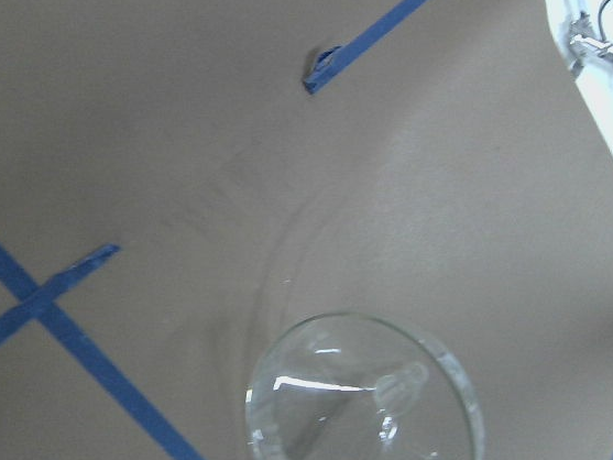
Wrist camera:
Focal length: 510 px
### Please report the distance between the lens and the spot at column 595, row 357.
Looks like 16.6 in.

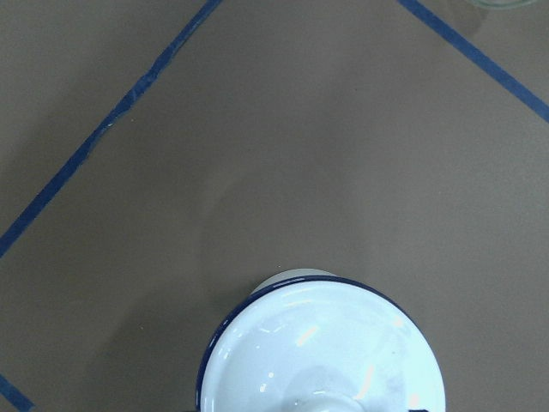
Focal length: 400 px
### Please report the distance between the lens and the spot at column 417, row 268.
Looks like 11.0 in.

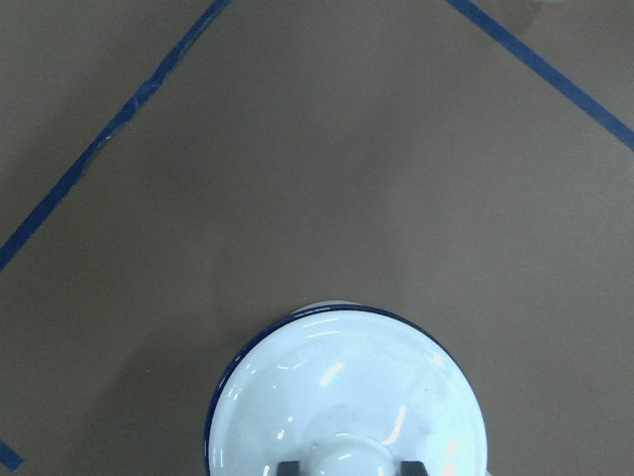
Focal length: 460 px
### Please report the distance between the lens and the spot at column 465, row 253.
Looks like 11.1 in.

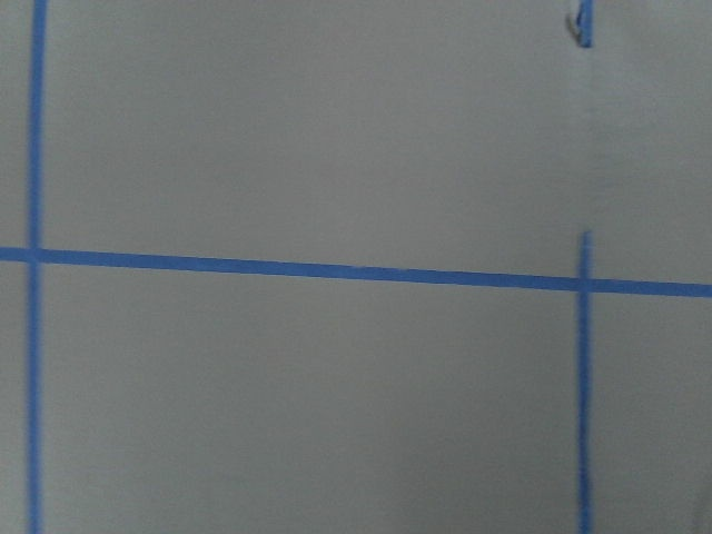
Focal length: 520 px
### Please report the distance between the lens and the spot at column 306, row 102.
Looks like 14.9 in.

